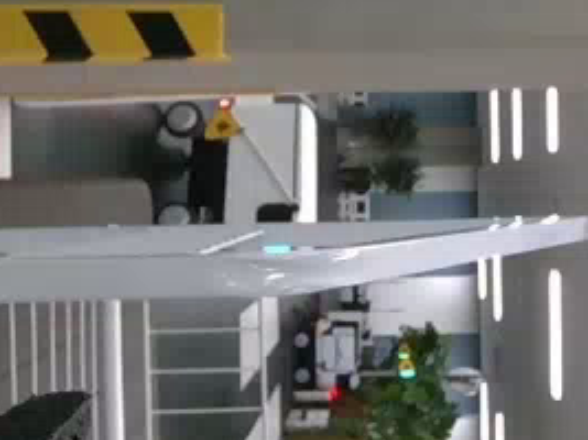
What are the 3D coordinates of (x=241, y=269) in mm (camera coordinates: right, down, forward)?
(-18, 18, 328)

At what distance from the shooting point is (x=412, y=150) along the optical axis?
1327.7 centimetres

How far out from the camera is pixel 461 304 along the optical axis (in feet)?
41.639

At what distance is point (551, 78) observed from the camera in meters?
2.037

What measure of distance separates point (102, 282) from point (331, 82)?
1819 millimetres

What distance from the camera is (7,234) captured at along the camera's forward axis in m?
0.582

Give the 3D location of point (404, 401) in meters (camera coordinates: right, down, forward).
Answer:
(1.167, 1.900, 9.092)

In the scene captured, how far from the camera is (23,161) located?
9.171 feet

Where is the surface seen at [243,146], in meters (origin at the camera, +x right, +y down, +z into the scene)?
(-0.227, -0.354, 4.191)

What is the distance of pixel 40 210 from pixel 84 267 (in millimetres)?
595

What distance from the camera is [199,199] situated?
13.751 feet

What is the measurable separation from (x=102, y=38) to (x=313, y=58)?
38.8 centimetres

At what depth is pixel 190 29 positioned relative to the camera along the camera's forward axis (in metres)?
1.608

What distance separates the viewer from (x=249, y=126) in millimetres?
4212

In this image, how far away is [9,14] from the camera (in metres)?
1.664
